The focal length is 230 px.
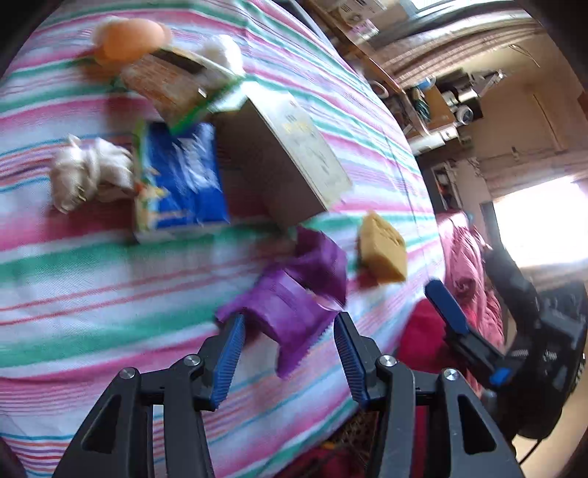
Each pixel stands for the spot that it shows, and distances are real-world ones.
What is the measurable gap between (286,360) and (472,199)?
2951 mm

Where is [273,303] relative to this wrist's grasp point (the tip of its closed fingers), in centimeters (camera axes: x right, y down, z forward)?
(-0.9, -0.8, 0.0)

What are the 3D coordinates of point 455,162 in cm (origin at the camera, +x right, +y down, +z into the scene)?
(202.9, -115.4, 201.9)

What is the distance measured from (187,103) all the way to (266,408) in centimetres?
21.0

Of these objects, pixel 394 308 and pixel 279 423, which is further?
pixel 394 308

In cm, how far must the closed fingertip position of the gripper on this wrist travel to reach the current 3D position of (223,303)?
4.3

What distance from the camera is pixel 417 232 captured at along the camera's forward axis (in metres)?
0.402

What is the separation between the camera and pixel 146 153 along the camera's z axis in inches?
3.92

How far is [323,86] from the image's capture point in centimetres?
29.0

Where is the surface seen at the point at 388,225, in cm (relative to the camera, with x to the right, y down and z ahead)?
(11.8, -3.7, 24.7)

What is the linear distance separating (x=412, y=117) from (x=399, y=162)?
128.0 centimetres

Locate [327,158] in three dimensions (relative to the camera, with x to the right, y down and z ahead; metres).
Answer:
(0.031, -0.077, 0.162)

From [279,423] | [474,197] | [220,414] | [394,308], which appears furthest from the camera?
[474,197]

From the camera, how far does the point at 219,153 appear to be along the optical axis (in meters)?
0.160

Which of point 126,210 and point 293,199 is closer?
point 126,210

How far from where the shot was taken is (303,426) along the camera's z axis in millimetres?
155

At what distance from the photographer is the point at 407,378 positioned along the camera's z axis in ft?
0.206

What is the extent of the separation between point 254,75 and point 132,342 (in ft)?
0.934

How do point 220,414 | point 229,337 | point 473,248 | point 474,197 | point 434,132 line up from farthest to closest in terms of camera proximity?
point 474,197 → point 434,132 → point 473,248 → point 220,414 → point 229,337

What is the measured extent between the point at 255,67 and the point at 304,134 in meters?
0.162

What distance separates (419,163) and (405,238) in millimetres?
2336

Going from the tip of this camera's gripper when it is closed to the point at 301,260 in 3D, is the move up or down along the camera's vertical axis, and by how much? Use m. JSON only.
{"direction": "up", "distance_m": 0.033}

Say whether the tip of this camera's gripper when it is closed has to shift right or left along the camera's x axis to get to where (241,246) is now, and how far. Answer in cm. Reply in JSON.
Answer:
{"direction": "left", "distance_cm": 3.3}

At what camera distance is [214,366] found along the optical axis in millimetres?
73

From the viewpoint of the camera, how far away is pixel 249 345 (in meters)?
0.143

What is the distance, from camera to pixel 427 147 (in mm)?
1792
